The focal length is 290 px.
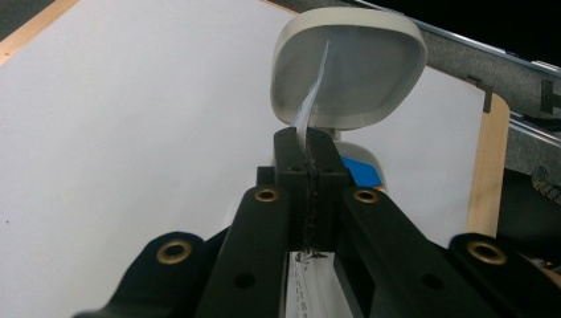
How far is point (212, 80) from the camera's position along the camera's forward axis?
0.322 meters

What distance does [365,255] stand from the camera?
0.210 feet

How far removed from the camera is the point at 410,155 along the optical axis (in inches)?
12.14

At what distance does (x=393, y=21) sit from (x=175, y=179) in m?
0.223

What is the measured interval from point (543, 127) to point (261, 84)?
52.87 inches

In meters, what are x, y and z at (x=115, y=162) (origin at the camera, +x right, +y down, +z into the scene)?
(-0.156, 0.003, 0.271)

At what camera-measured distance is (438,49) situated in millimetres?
1283

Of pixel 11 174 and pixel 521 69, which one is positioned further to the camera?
pixel 521 69

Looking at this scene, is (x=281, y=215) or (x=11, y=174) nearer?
(x=281, y=215)

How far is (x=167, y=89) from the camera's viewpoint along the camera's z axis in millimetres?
311

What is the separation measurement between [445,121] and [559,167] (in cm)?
116.4

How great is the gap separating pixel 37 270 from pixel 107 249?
0.170 feet

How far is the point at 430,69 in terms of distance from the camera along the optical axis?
1.185 feet

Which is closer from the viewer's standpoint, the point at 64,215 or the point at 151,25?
the point at 64,215

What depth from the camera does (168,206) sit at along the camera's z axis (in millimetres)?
259

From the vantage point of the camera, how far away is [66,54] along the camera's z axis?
1.042 feet

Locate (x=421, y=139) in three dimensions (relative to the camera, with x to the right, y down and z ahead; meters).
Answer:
(0.157, -0.021, 0.318)
